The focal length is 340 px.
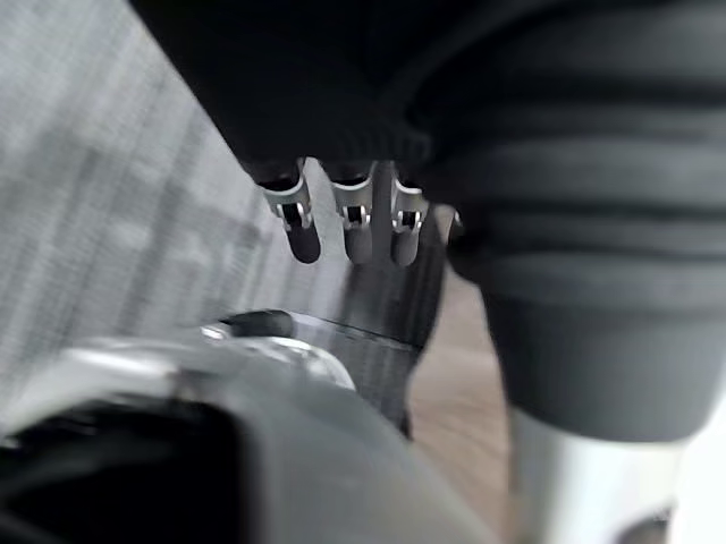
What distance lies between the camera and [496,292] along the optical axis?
0.219ft

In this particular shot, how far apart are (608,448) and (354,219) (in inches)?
5.43

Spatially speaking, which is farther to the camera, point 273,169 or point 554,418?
point 273,169

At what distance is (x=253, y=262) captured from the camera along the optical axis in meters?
0.640

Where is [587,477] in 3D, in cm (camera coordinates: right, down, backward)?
(4.4, 4.0, -7.0)

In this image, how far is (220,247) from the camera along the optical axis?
613mm

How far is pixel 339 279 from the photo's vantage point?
2.341 ft

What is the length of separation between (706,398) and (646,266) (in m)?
0.030

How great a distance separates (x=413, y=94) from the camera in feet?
0.203

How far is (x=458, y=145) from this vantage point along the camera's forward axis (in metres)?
0.061

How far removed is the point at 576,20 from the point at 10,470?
28.0 centimetres

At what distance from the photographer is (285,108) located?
74 millimetres

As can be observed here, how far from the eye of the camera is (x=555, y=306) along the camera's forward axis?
0.061m

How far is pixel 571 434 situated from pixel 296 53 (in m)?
0.090

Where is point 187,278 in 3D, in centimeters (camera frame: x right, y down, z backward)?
(-31.7, -0.7, -58.9)

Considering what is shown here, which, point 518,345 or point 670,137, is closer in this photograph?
point 670,137

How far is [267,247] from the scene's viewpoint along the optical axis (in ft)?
2.135

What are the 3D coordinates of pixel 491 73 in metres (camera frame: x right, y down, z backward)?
(0.018, -0.031, -0.051)

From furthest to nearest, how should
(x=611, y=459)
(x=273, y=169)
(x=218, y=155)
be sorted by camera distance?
(x=218, y=155), (x=273, y=169), (x=611, y=459)

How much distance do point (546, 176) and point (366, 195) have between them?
115 millimetres

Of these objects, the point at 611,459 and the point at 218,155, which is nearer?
the point at 611,459

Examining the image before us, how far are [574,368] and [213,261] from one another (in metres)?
0.633

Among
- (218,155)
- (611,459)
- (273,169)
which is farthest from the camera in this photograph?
(218,155)
